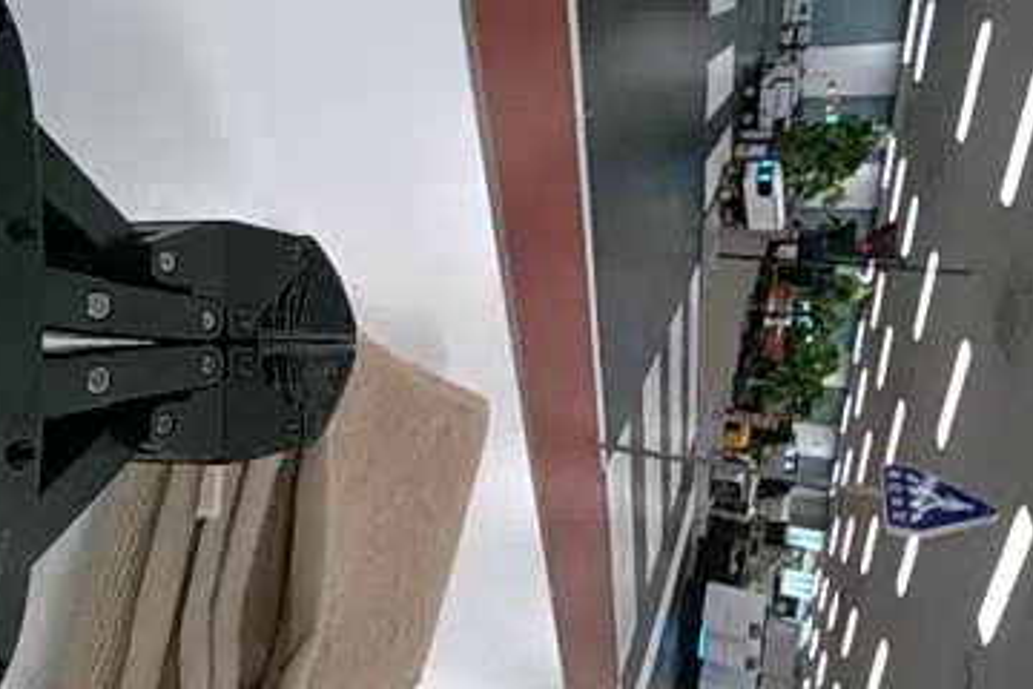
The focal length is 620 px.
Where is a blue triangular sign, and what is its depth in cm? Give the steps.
Pixel: (931, 509)
Opposite edges: (885, 502), (985, 502)
Size in pixels = 985 - 885 = 100 px
Real size ~ 45.6 cm
Distance from the camera = focal length * real size / size in pixels = 620 * 45.6 / 100 = 282.7 cm
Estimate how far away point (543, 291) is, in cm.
281.8
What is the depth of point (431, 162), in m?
0.39
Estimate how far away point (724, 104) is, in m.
7.17
